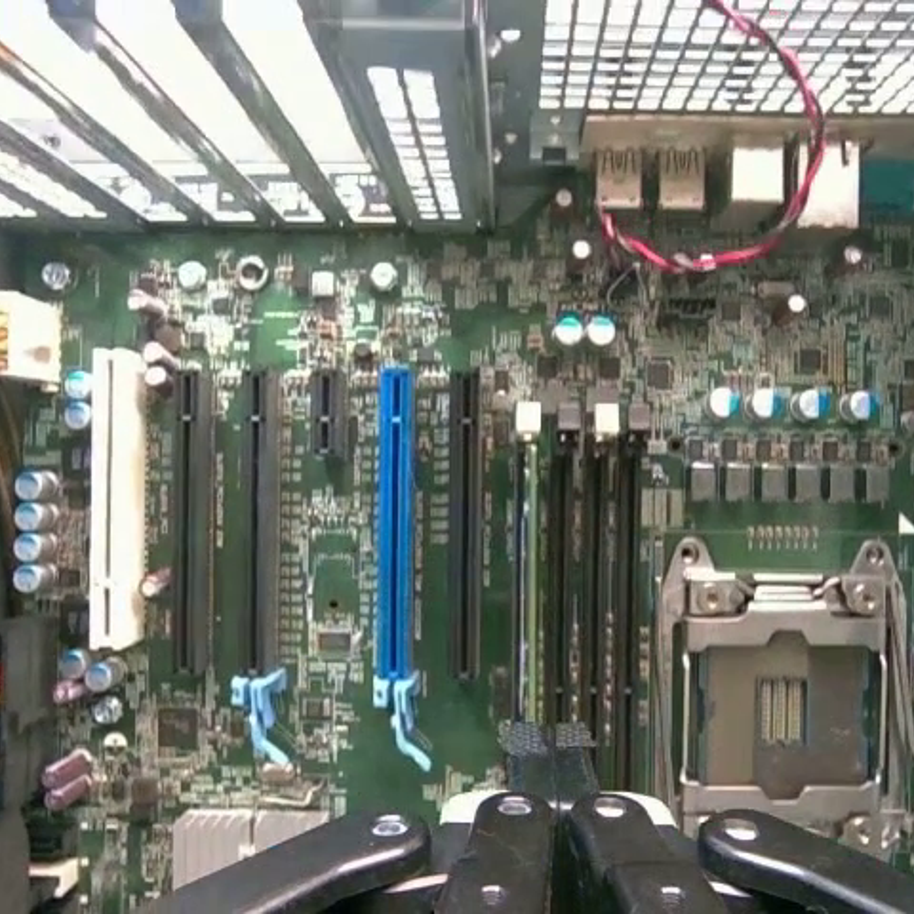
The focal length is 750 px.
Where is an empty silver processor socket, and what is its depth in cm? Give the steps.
Position in the image: (785, 695)
Endpoints: (664, 685), (908, 687)
Size in pixels = √((908 - 664)² + (687 - 685)²) = 244 px
Actual size ≈ 7.4 cm
Distance from the camera = focal length × actual size / size in pixels = 750 × 7.4 / 244 = 22.7 cm
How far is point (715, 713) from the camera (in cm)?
22.4
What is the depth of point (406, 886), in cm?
8.6
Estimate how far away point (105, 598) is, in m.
0.214
